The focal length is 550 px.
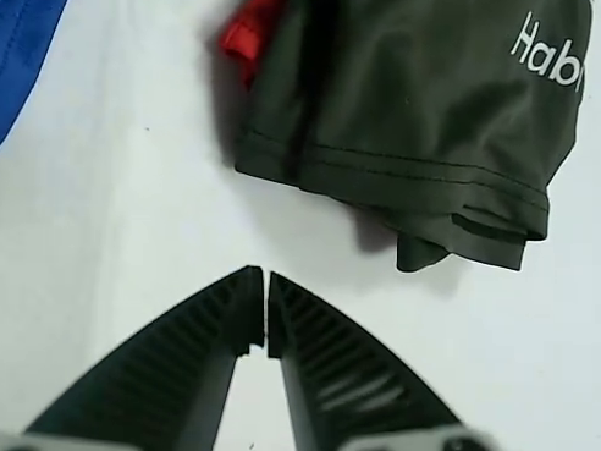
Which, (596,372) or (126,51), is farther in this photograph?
(596,372)

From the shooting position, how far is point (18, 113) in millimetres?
172

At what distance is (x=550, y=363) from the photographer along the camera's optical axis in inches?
12.60

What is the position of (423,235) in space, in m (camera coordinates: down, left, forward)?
(0.004, -0.047, 0.215)

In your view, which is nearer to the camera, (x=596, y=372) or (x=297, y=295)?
(x=297, y=295)

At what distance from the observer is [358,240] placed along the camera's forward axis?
24.8cm

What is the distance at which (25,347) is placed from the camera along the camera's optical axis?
0.178m

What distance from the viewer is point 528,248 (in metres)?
0.309

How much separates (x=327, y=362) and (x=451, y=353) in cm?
19.5

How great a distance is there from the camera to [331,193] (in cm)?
20.0

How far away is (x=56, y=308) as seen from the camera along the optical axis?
0.600 ft

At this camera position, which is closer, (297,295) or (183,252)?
(297,295)

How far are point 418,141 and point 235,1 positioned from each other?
0.091m

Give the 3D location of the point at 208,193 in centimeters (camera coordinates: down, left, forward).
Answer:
(-1.2, 3.5, 21.0)

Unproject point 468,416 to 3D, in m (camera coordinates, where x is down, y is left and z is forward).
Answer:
(0.095, -0.083, 0.287)

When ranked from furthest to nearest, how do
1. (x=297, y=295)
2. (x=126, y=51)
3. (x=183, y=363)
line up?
(x=126, y=51) → (x=297, y=295) → (x=183, y=363)

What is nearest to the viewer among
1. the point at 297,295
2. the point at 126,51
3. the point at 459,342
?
the point at 297,295

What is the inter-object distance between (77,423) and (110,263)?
0.375 feet

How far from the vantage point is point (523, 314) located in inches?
12.12

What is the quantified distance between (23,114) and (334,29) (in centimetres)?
10.7

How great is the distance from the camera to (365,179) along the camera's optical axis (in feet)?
0.649

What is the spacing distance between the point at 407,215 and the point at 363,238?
4.4cm

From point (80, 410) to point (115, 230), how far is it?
4.48 inches
